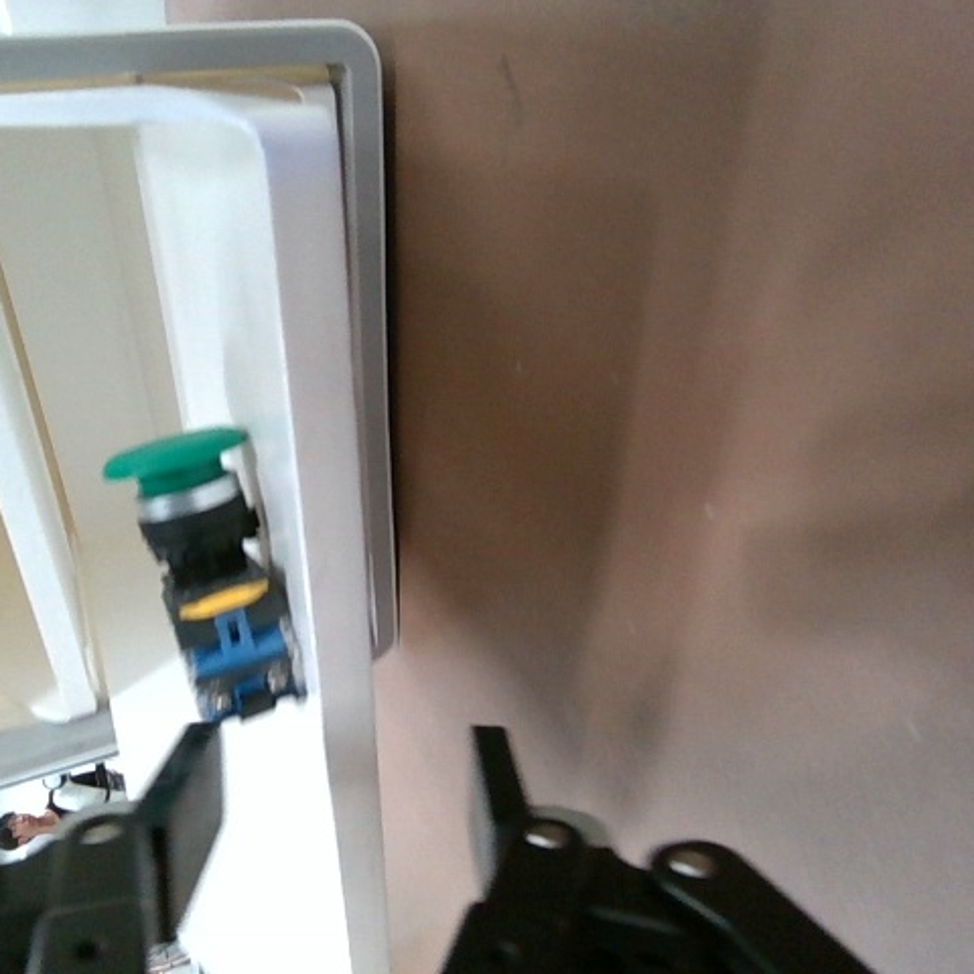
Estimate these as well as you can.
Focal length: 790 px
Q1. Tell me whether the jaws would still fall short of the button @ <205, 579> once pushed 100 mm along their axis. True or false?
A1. False.

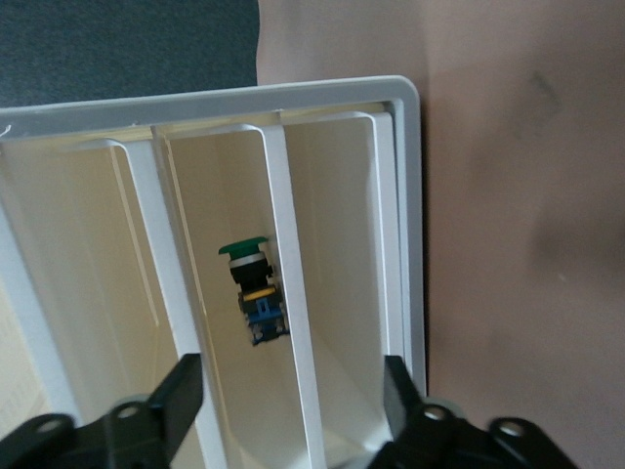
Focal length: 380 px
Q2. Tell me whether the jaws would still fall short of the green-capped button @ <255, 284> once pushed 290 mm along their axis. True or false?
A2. False.

